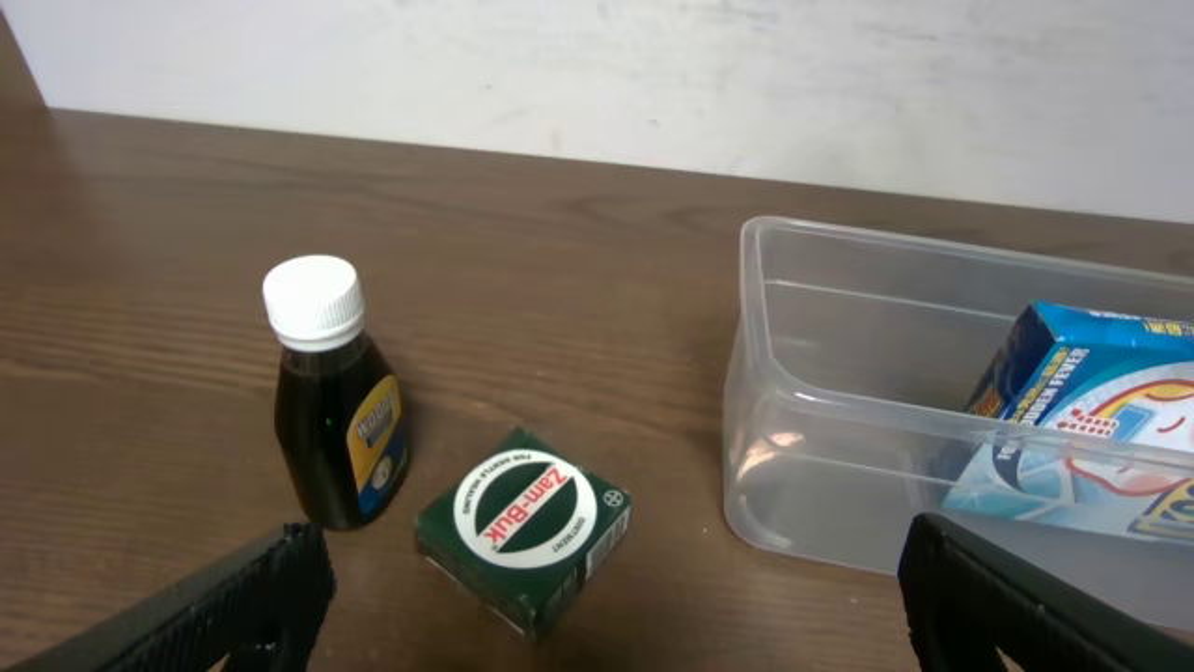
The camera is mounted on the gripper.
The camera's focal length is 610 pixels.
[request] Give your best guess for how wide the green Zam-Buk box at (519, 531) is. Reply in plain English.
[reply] The green Zam-Buk box at (519, 531) is roughly 6.3 centimetres across.
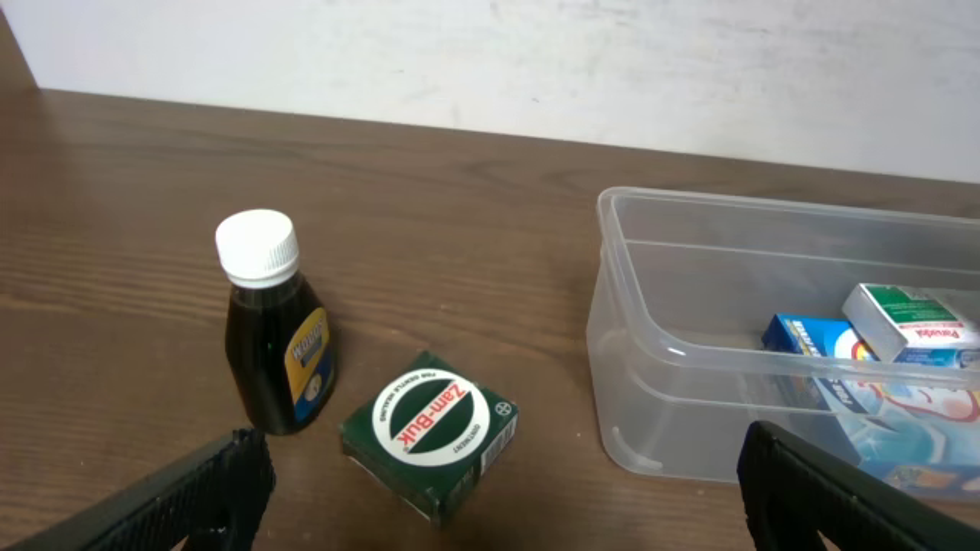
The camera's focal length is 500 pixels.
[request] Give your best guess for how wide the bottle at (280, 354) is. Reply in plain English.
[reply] The bottle at (280, 354) is roughly 4.3 centimetres across.
